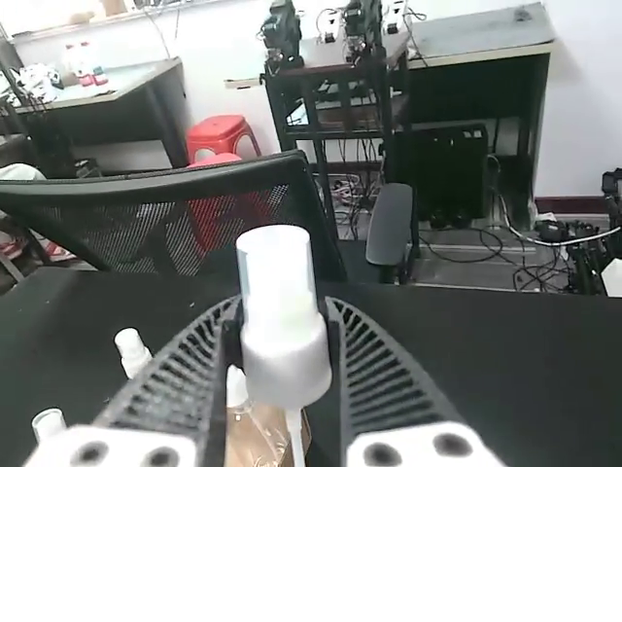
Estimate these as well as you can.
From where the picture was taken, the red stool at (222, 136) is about 2.057 m away.
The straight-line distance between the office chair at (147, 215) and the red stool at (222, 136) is 1.607 m.
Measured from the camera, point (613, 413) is 0.352 m away.
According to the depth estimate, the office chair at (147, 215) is 0.518 m from the camera.
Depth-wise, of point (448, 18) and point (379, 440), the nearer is point (379, 440).
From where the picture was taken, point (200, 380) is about 0.093 m away.
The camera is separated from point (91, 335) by 0.580 m.
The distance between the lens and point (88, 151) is 2.480 m.
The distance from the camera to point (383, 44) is 1.340 m.
